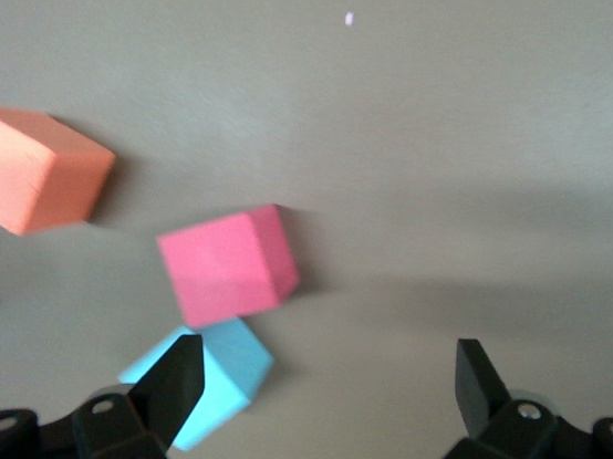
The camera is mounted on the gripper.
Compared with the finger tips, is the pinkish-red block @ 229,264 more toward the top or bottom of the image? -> top
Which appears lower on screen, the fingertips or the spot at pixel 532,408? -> the spot at pixel 532,408
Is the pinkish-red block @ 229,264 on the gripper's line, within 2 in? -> no
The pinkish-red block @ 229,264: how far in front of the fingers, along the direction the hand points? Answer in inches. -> 3.7 in
